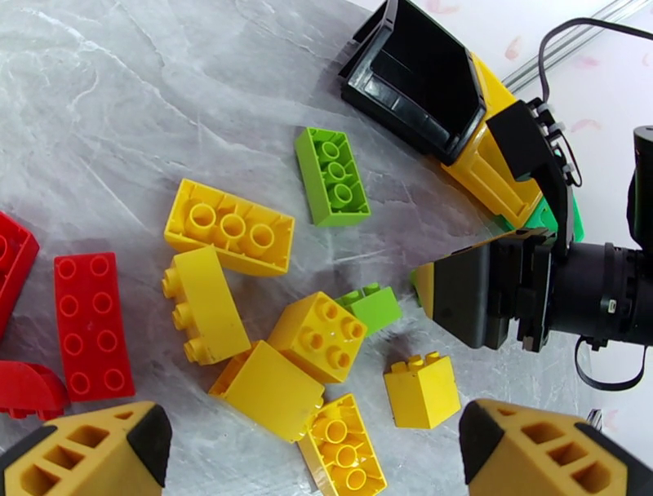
Q1. how much distance between gripper fingers and the long green brick located at (332, 176)
(in cm)
A1. The gap is 15.5 cm.

Q2. Need to align with the red brick located at (82, 322): what's my horizontal and vertical correction, in cm?
A2. The move is 10.0 cm to the left and 0.7 cm up.

Q3. How far must you still advance to be level with the red brick located at (82, 322), in cm?
A3. 3.2 cm.

